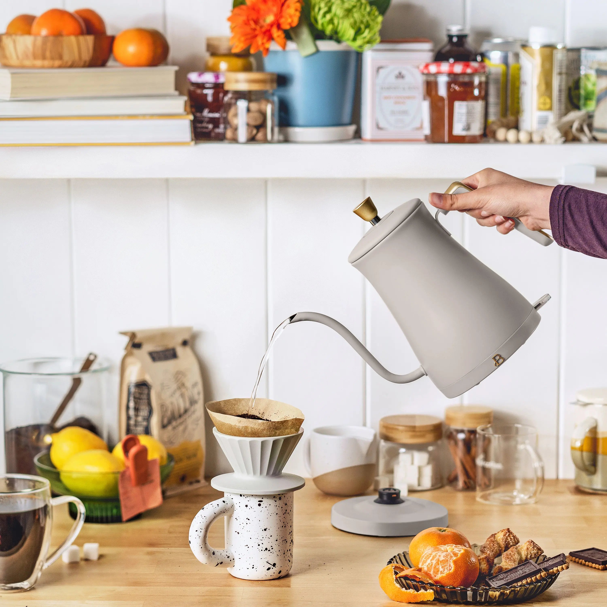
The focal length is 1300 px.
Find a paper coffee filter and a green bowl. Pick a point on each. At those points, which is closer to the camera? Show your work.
Paper coffee filter: at (255, 427), depth ~ 145.4 cm
Green bowl: at (92, 502), depth ~ 167.4 cm
Compare the depths: 145.4 < 167.4
Closer: paper coffee filter
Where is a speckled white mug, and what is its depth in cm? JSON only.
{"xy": [247, 535], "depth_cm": 148.6}
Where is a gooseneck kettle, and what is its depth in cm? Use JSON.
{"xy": [439, 298], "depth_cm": 137.7}
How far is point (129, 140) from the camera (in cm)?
164.6
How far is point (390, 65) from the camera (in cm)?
172.0
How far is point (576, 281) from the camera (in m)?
1.85
